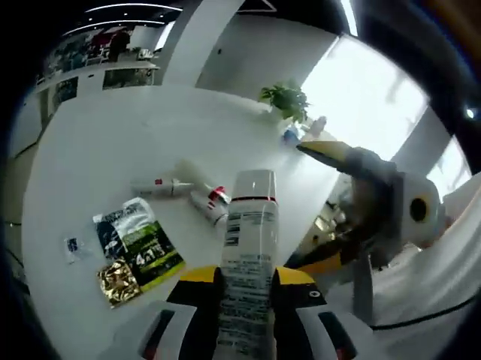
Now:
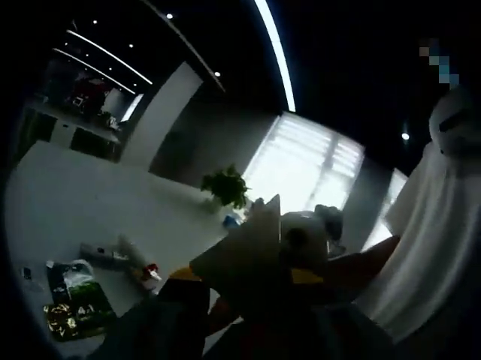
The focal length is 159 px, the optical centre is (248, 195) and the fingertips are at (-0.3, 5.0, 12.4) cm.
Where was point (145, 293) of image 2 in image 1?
[213, 222]
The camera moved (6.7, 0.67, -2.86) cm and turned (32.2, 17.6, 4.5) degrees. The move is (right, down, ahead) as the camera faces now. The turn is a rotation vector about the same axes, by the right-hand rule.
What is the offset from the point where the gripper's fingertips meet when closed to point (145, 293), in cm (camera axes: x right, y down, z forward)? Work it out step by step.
Match in image 1: (213, 222)
Lens distortion: too large to triangulate
Depth by eye ≈ 21.9 cm
Right of the camera ≈ -20.2 cm
Down from the camera ≈ 19.4 cm
Offset = (right, down, depth) − fingertips = (-20.2, 19.4, 21.9) − (-0.3, 5.0, 12.4) = (-19.9, 14.4, 9.5) cm
Between the fingers? no
